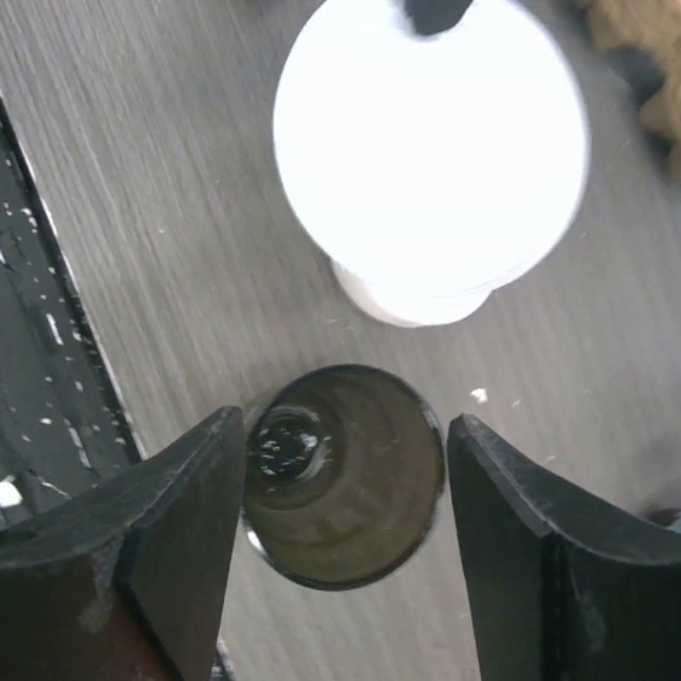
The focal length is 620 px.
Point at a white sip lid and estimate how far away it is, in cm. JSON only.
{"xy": [433, 138], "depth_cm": 18.3}
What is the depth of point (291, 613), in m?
0.329
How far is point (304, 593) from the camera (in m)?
0.332
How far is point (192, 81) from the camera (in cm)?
31.3
